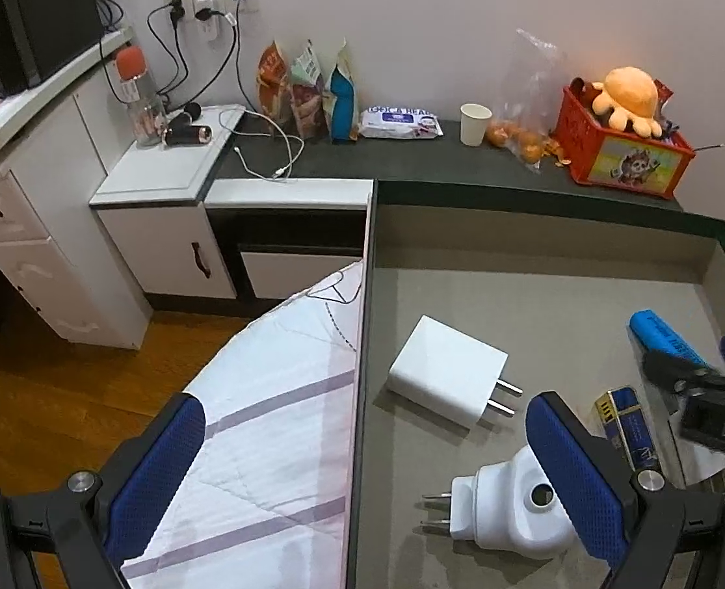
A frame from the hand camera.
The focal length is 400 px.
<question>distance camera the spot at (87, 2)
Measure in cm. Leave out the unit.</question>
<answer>58.4</answer>
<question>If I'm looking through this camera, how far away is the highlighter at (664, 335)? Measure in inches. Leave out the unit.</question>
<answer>7.7</answer>
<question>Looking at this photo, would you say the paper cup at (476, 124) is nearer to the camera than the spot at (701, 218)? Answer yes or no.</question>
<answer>No</answer>
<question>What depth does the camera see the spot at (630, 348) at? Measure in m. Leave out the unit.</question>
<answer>0.216</answer>
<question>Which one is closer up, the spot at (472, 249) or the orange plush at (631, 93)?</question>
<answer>spot at (472, 249)</answer>
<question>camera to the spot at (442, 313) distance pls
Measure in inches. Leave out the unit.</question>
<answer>9.2</answer>
